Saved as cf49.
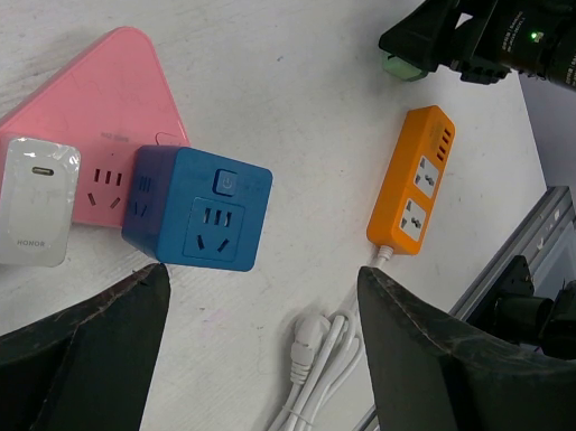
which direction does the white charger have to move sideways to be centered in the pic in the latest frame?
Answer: Right.
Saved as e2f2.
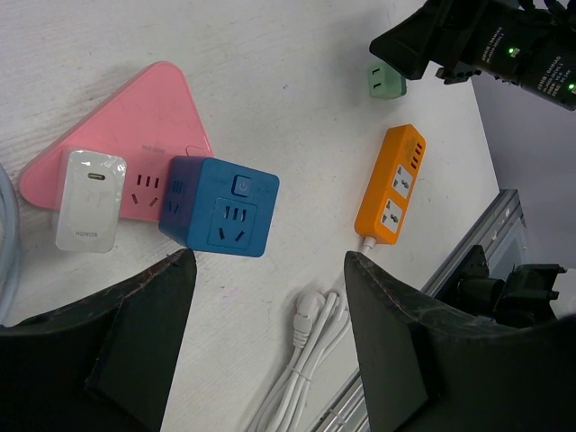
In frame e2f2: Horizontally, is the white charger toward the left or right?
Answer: Left.
